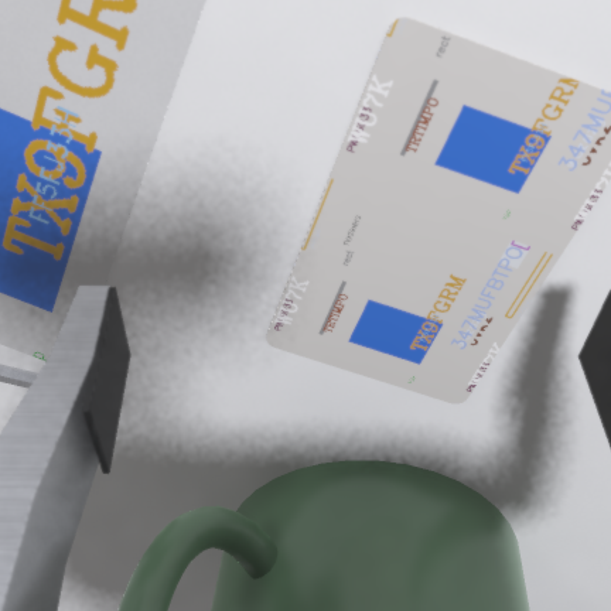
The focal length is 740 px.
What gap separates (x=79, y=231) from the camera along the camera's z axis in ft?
0.56

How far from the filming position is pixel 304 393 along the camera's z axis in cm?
19.5

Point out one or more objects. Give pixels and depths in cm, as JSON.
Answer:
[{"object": "card", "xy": [447, 210], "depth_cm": 15.8}]

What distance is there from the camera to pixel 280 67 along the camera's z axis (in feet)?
0.47

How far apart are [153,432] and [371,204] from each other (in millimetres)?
95

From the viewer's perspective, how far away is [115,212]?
0.17 meters

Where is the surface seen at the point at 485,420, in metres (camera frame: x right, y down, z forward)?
(0.047, 0.030, 0.195)

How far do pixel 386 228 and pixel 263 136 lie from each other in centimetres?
3.4

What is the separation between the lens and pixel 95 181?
0.532 ft

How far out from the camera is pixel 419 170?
15.3 cm

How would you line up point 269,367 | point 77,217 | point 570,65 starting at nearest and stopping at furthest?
point 570,65
point 77,217
point 269,367

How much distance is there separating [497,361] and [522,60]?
0.07 meters

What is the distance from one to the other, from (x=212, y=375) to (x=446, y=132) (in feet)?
0.29

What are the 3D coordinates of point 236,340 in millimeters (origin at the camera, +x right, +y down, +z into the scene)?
(-17, 9, 186)

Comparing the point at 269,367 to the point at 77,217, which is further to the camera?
the point at 269,367

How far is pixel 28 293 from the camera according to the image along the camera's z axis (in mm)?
183

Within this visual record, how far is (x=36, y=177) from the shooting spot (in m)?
0.16
